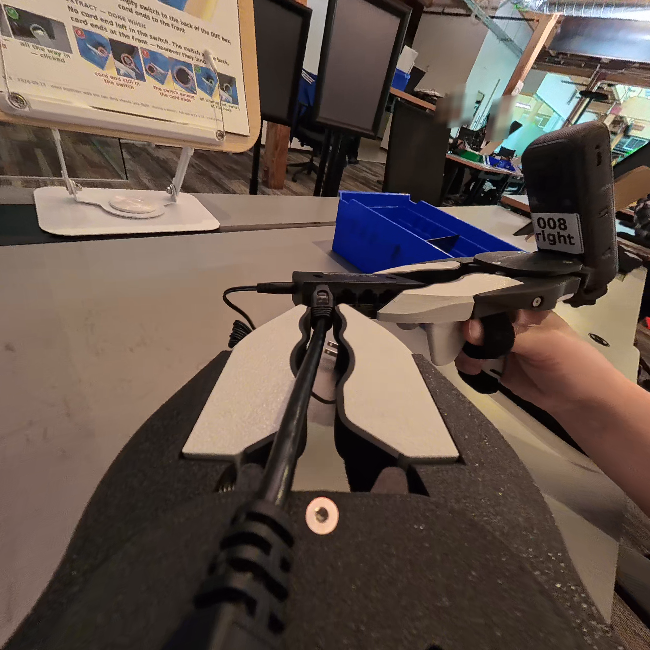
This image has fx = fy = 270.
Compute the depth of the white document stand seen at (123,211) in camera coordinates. Its depth is about 412 mm.
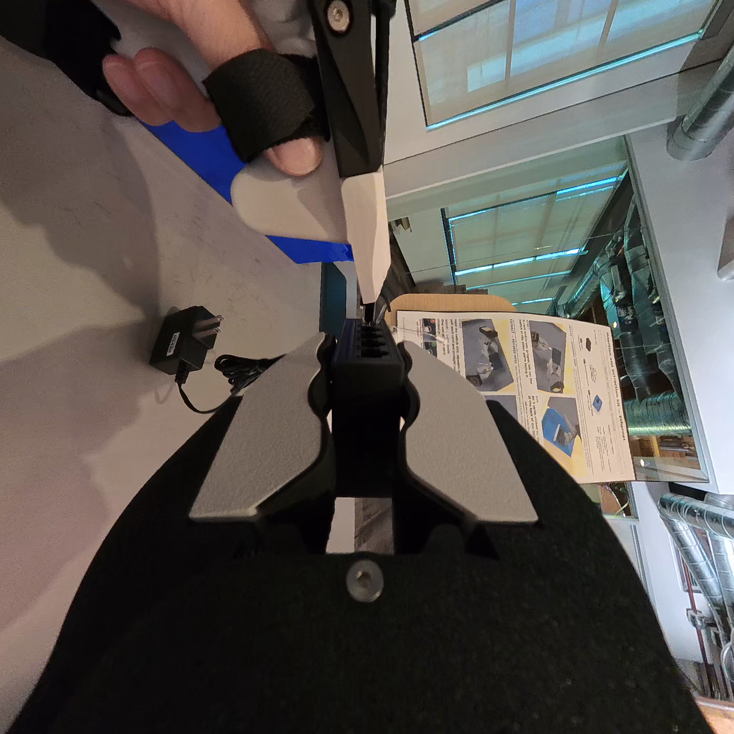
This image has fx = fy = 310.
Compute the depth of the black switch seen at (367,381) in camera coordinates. Its depth is about 96 mm.
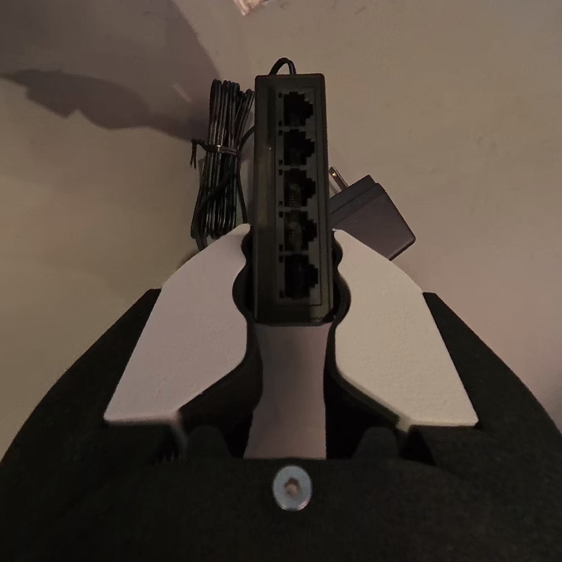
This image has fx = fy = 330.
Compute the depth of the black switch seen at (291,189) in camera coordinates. Its depth is about 106 mm.
